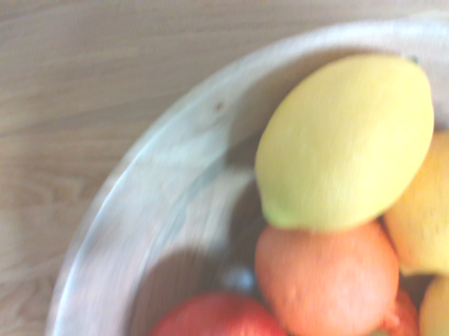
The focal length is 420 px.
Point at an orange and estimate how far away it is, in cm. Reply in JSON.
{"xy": [327, 283], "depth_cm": 19.8}
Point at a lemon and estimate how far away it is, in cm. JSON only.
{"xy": [345, 141], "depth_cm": 16.9}
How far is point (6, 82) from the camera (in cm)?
31.5
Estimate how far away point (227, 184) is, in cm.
23.7
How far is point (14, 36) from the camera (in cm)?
31.8
